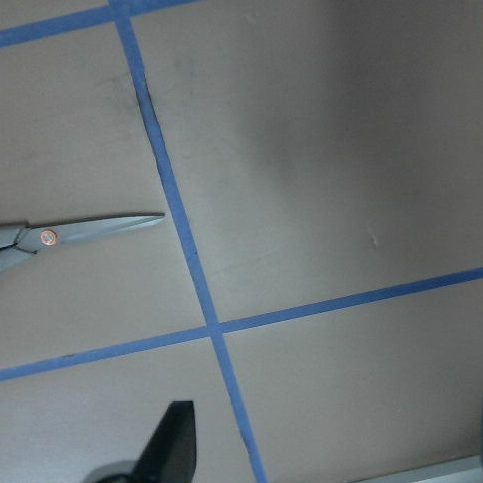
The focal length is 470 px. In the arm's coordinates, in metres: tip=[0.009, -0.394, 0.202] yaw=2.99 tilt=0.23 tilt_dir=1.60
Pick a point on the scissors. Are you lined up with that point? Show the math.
Scissors: pixel (1, 246)
Going straight down, the gripper lands at: (303, 232)
Error right in the picture ≈ -0.217 m
Error up in the picture ≈ -0.002 m
Picture right, in the arm's axes = (cos(yaw), sin(yaw)) = (cos(2.99), sin(2.99)) = (-0.989, 0.151)
Picture up, in the arm's axes = (-sin(yaw), cos(yaw)) = (-0.151, -0.989)
Move = error right · picture right + error up · picture up = -0.217 · (-0.989, 0.151) + (-0.002) · (-0.151, -0.989) = (0.215, -0.031) m
Target = tip + move = (0.009, -0.394) + (0.215, -0.031) = (0.224, -0.425) m
Distance to move = √(0.215² + (-0.031)²) = 0.217 m
Lined up (within 0.02 m)? 0.217 ≥ 0.02, so no
